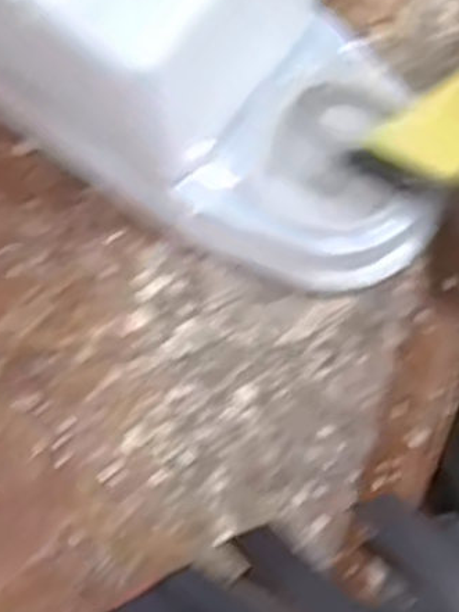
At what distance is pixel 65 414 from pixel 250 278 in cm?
9.3

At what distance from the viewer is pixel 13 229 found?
0.389 m

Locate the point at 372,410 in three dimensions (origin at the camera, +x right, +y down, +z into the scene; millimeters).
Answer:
(60, 43, 363)

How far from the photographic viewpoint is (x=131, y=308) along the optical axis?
375 mm

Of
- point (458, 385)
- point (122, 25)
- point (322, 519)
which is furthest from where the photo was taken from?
point (458, 385)

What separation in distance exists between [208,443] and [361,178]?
0.122 metres

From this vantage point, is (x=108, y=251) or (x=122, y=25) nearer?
(x=122, y=25)

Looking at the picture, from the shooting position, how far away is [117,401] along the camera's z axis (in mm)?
365

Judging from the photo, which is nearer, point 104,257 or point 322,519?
point 322,519

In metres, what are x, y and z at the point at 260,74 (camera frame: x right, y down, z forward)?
(0.012, -0.087, 0.335)

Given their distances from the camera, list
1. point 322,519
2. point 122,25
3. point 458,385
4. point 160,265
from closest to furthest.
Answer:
point 122,25, point 322,519, point 160,265, point 458,385

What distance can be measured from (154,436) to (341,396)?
0.078 m

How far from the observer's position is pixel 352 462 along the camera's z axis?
13.84 inches

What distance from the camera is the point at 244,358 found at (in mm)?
367

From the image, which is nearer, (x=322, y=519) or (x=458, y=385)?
(x=322, y=519)

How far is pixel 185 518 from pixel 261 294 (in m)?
0.096

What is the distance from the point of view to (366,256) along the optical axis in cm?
34.6

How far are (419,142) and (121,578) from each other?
0.202 meters

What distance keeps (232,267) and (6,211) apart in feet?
0.331

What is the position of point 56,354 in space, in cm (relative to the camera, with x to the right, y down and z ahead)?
(-7.1, 2.0, 37.2)

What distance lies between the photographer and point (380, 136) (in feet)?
1.089

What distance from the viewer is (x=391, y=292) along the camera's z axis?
1.226ft

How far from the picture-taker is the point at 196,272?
0.378 m
